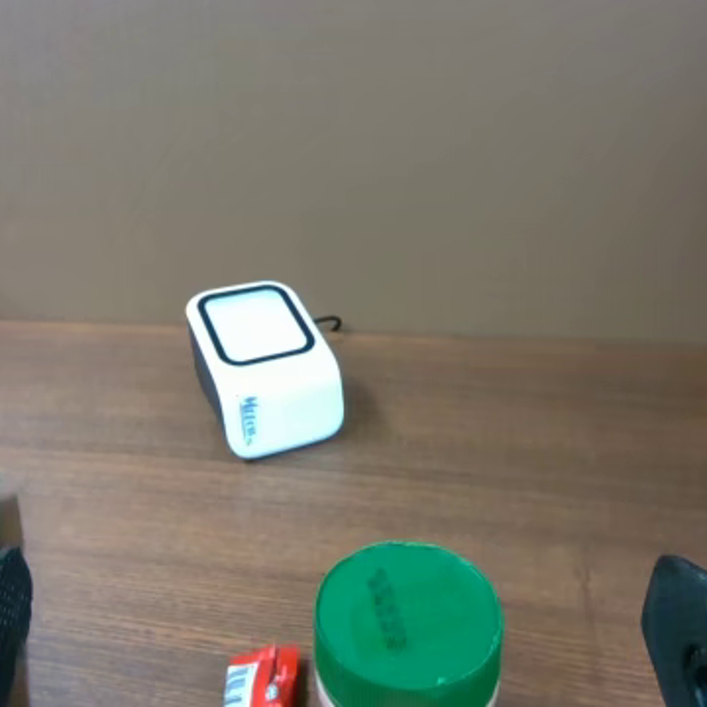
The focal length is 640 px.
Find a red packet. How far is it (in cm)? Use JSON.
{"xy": [262, 670], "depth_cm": 28.5}
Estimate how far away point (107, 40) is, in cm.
55.3
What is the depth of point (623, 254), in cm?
56.9
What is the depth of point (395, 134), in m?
0.552
